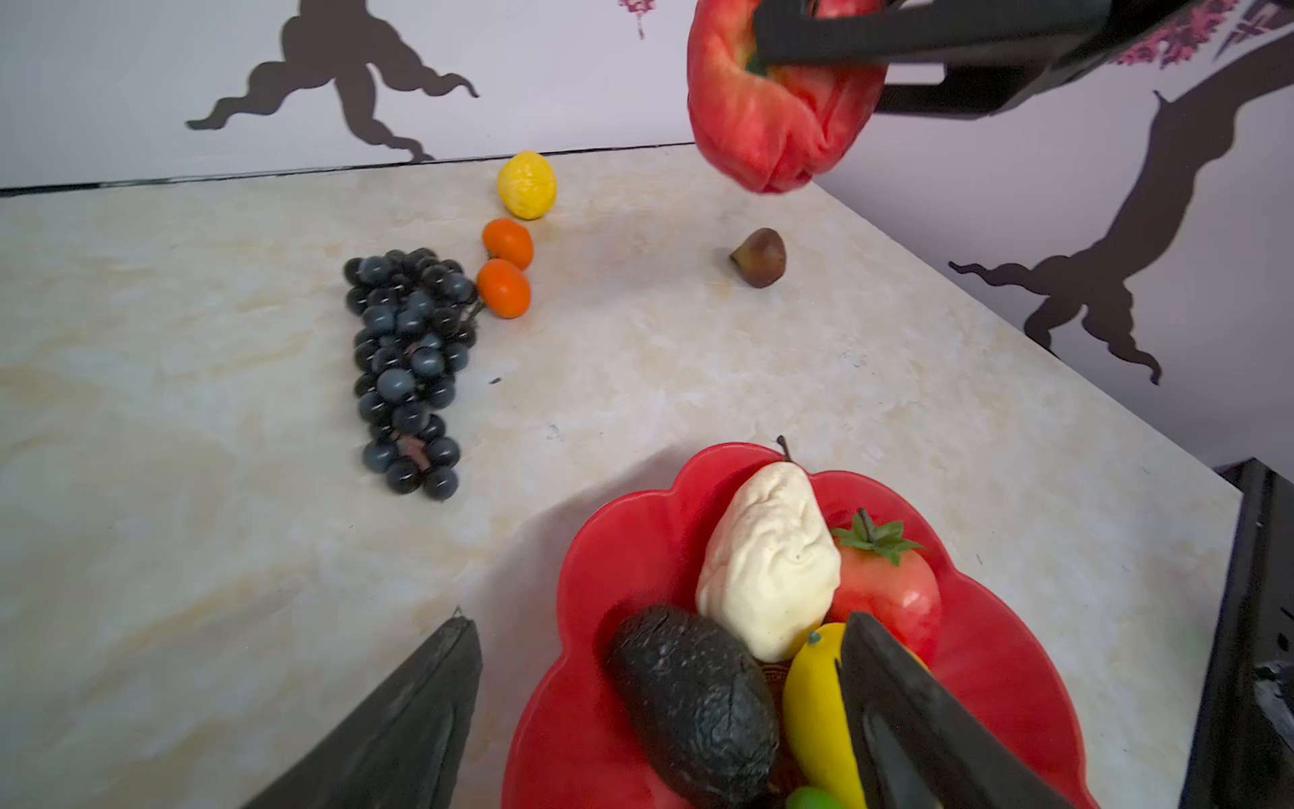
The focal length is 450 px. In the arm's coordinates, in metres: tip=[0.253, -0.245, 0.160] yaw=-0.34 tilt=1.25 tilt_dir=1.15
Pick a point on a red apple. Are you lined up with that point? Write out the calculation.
Red apple: at (763, 118)
Going straight down, the gripper lands at: (587, 747)
Offset right in the image ≈ 0.022 m
Offset up in the image ≈ 0.126 m
Image right, in the arm's axes = (cos(yaw), sin(yaw)) = (cos(-0.34), sin(-0.34)) = (0.943, -0.333)
Image up, in the arm's axes = (-sin(yaw), cos(yaw)) = (0.333, 0.943)
Move = offset right × image right + offset up × image up = 0.022 × (0.943, -0.333) + 0.126 × (0.333, 0.943) = (0.063, 0.111) m
Goal = tip + move = (0.253, -0.245) + (0.063, 0.111) = (0.316, -0.134) m
Length of the move = √(0.063² + 0.111²) = 0.128 m
Lined up (within 0.02 m)? 0.128 ≥ 0.02, so no
